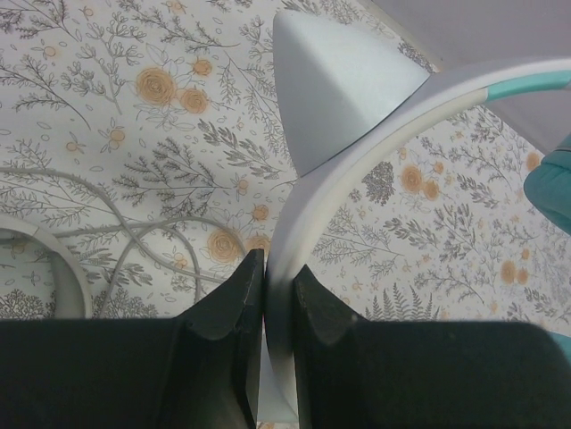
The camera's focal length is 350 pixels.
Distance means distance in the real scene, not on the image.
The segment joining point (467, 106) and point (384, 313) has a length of 43.2 centimeters.
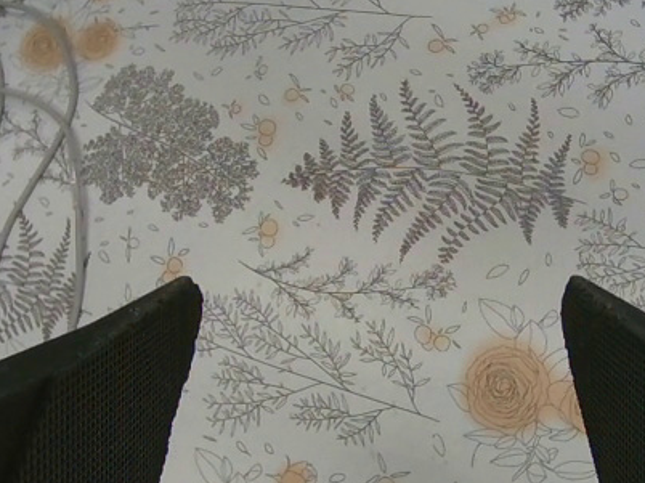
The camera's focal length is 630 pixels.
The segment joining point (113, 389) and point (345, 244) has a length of 24.4 centimeters.
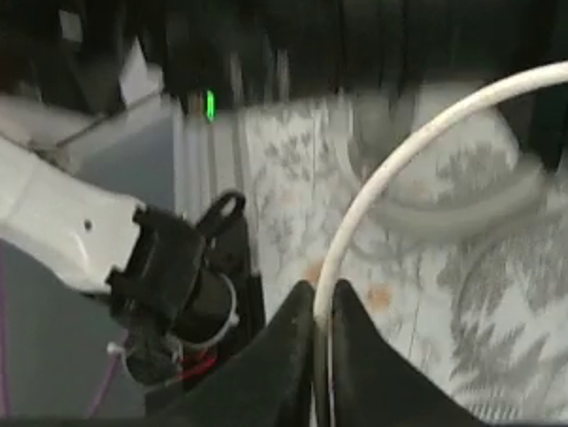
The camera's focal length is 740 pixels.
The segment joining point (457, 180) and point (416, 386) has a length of 50.9 centimeters.
